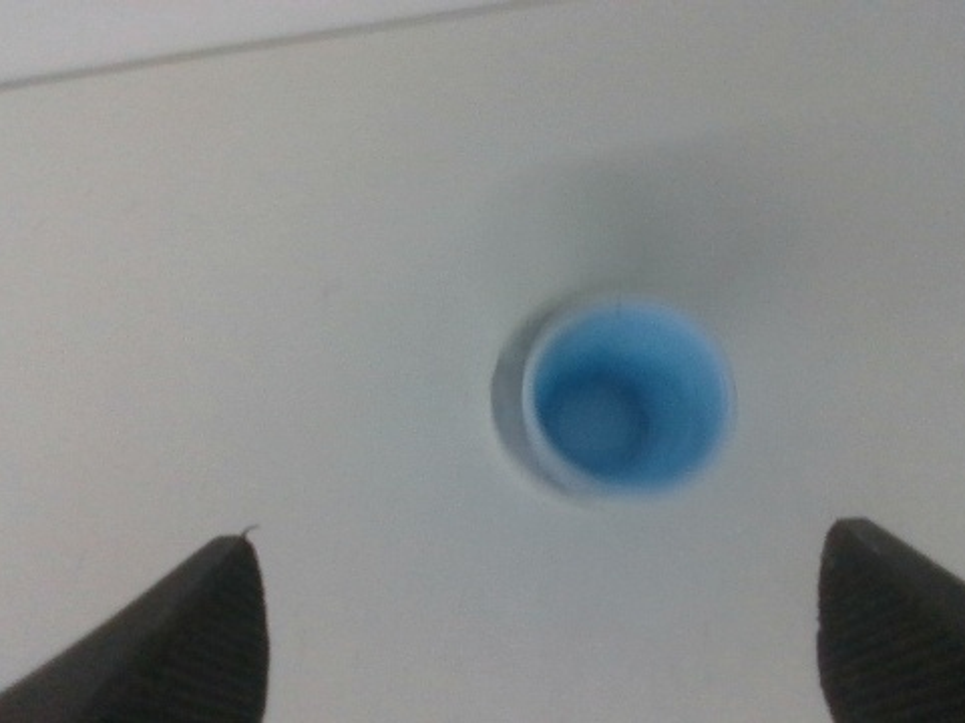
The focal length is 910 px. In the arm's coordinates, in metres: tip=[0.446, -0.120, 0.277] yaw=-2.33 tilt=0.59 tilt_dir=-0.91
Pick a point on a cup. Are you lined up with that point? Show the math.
Cup: at (632, 394)
Going straight down, the gripper lands at: (475, 562)
Gap right in the image ≈ 0.068 m
Gap up in the image ≈ 0.066 m
Image right, in the arm's axes = (cos(yaw), sin(yaw)) = (cos(-2.33), sin(-2.33)) = (-0.688, -0.725)
Image up, in the arm's axes = (-sin(yaw), cos(yaw)) = (0.725, -0.688)
Move = gap right × image right + gap up × image up = 0.068 × (-0.688, -0.725) + 0.066 × (0.725, -0.688) = (0.001, -0.095) m
New position = tip + move = (0.446, -0.120) + (0.001, -0.095) = (0.447, -0.215) m
Length of the move = √(0.001² + (-0.095)²) = 0.095 m
Lined up (within 0.02 m)? 0.095 ≥ 0.02, so no
